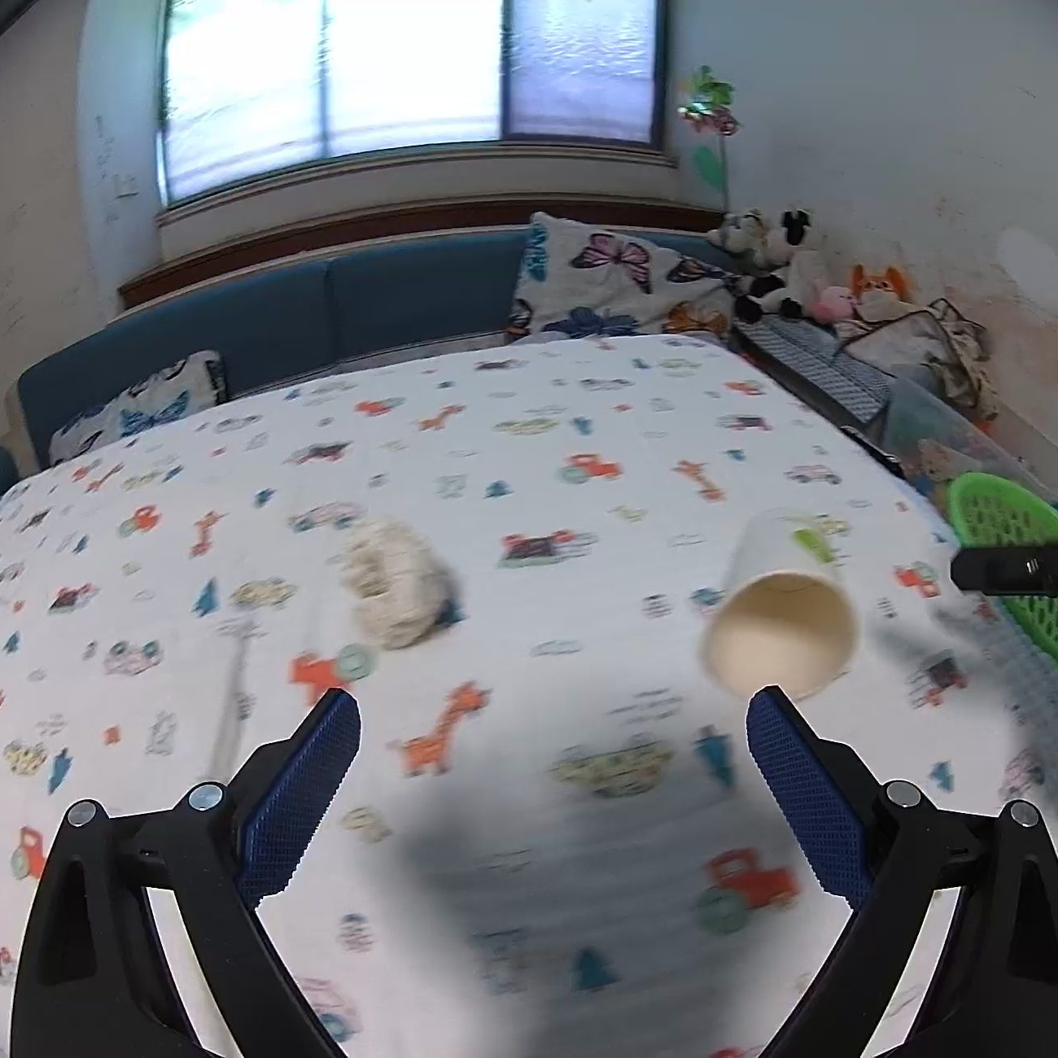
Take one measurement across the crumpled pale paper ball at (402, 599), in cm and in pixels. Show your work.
True size: about 6.3 cm
Edges: (379, 518), (415, 644)
Size in pixels = sqrt((415 - 379)^2 + (644 - 518)^2) = 131 px
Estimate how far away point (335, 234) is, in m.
1.141
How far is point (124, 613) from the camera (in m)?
0.246
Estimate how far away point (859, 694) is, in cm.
21.9
